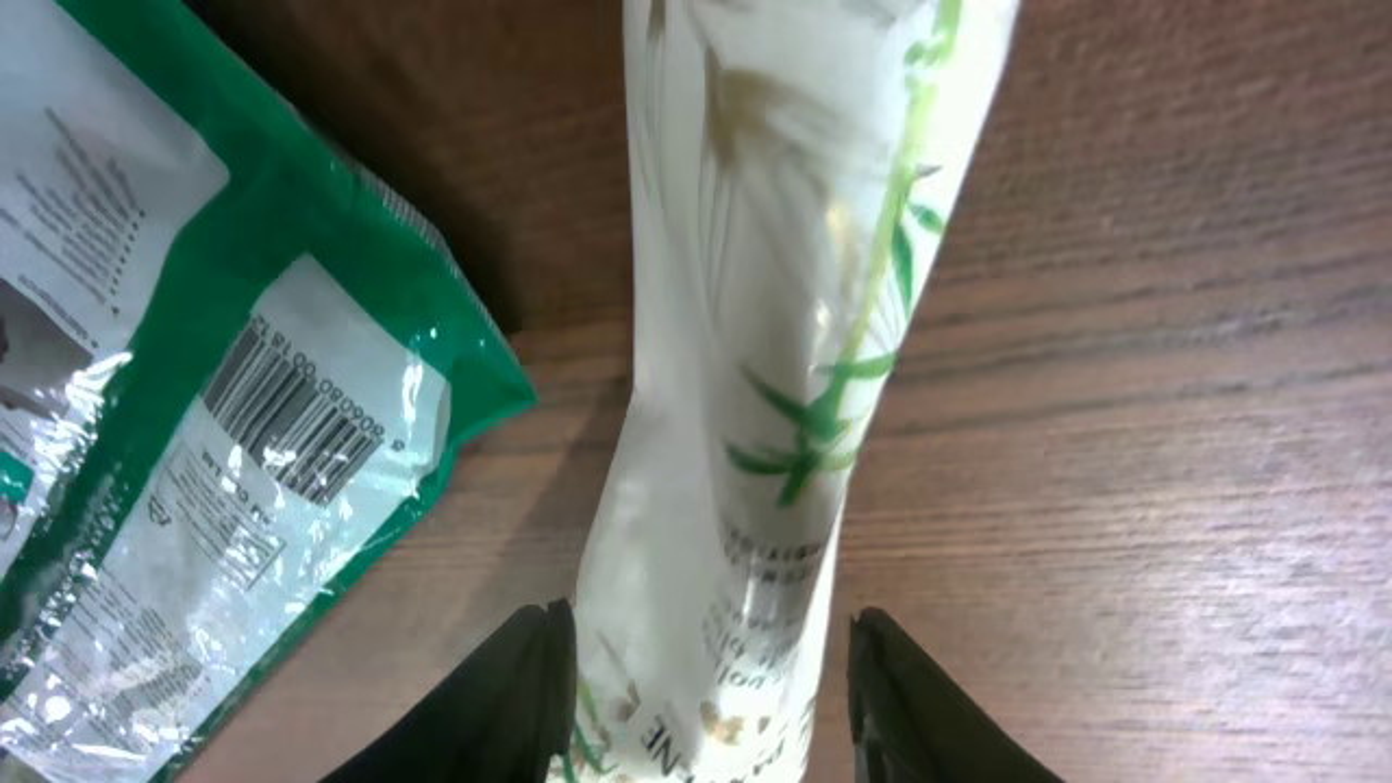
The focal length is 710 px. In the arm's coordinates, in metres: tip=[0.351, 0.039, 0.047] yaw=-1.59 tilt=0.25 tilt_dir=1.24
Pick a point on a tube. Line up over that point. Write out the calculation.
Tube: pixel (805, 327)
Where the gripper would land: (754, 469)
Gap right in the picture ≈ 0.013 m
Gap up in the picture ≈ 0.043 m
Picture right, in the arm's axes = (cos(yaw), sin(yaw)) = (cos(-1.59), sin(-1.59)) = (-0.019, -1.000)
Picture up, in the arm's axes = (-sin(yaw), cos(yaw)) = (1.000, -0.019)
Move = gap right * picture right + gap up * picture up = 0.013 * (-0.019, -1.000) + 0.043 * (1.000, -0.019) = (0.043, -0.014) m
New position = tip + move = (0.351, 0.039) + (0.043, -0.014) = (0.394, 0.025) m
Distance to move = sqrt(0.043^2 + (-0.014)^2) = 0.045 m
Lined up to begin with (within 0.02 m)? 0.045 >= 0.02, so no
